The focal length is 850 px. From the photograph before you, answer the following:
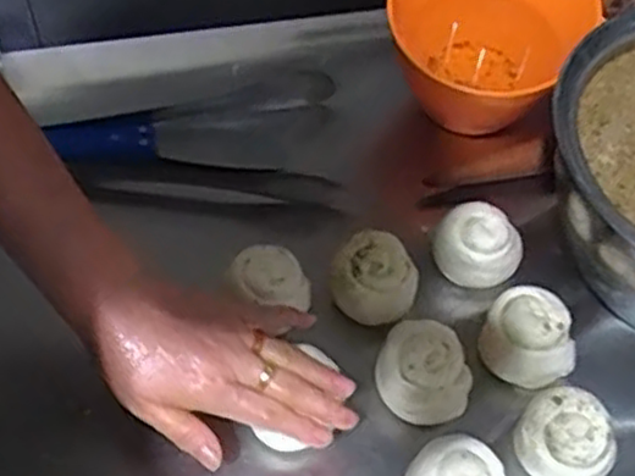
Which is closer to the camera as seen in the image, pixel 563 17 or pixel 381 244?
pixel 381 244

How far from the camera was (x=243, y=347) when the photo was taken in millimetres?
504

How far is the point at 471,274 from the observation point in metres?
0.609

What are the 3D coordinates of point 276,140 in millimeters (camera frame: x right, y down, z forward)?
(-34, -81, 710)

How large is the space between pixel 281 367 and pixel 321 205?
0.174m

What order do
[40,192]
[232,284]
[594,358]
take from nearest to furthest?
1. [40,192]
2. [232,284]
3. [594,358]

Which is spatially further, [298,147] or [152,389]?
[298,147]

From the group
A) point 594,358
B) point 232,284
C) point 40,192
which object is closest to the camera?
point 40,192

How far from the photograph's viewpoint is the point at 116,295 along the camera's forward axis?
0.480 metres

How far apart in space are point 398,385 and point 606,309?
0.189m

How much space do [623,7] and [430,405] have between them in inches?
15.22

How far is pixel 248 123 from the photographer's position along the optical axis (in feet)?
2.343

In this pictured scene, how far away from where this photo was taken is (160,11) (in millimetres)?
1209

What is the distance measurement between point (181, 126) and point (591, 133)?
1.042 feet

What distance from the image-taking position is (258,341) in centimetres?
51.0

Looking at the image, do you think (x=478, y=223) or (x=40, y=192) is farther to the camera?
(x=478, y=223)

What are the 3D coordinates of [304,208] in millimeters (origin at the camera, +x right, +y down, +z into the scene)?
(-10, -23, 649)

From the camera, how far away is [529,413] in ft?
1.755

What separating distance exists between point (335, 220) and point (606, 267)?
20.1cm

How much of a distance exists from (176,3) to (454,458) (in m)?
0.898

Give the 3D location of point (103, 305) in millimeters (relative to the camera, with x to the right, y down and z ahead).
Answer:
(-122, 39, 480)

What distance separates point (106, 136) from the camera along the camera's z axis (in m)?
0.670

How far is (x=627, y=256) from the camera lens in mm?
540
